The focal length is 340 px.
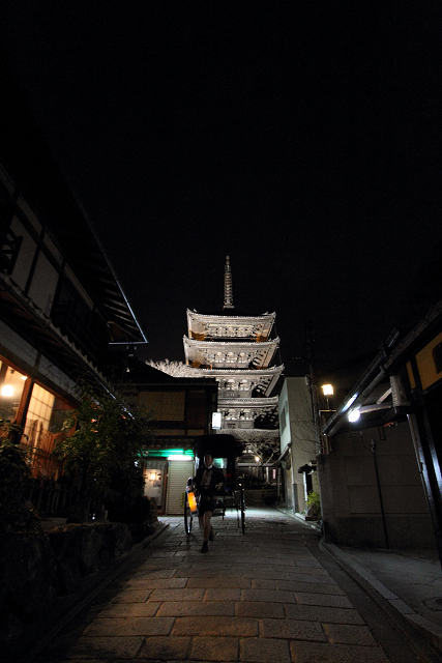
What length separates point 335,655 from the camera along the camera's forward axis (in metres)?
3.46

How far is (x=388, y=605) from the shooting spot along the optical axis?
15.5ft

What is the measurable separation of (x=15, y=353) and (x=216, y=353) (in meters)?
35.4

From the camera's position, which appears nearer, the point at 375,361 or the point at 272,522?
the point at 375,361

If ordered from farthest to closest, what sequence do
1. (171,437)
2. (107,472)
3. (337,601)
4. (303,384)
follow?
(303,384) → (171,437) → (107,472) → (337,601)

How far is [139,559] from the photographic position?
295 inches

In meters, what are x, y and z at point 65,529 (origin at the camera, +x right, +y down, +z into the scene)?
(-2.49, 3.18, 5.39)

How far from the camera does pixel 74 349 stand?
10.3 meters

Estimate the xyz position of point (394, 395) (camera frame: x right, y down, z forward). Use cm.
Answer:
(290, 106, 560)

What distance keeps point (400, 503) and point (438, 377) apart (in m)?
7.50

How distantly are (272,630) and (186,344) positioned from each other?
127 feet

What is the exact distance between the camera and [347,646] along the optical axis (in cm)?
365

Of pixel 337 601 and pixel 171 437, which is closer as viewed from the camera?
pixel 337 601

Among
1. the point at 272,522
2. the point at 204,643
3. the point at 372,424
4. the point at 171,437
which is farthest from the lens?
the point at 171,437

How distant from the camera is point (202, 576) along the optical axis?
19.7ft

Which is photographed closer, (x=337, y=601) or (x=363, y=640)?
(x=363, y=640)

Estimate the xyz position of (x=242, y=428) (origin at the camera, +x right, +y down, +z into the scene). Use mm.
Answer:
(2770, 12334, 42844)

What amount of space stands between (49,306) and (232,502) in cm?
887

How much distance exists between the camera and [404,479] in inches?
408

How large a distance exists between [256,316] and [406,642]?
39232 millimetres

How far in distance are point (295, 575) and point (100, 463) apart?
15.9ft

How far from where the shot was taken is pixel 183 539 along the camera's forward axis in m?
9.84

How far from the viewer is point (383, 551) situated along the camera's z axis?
9.38m
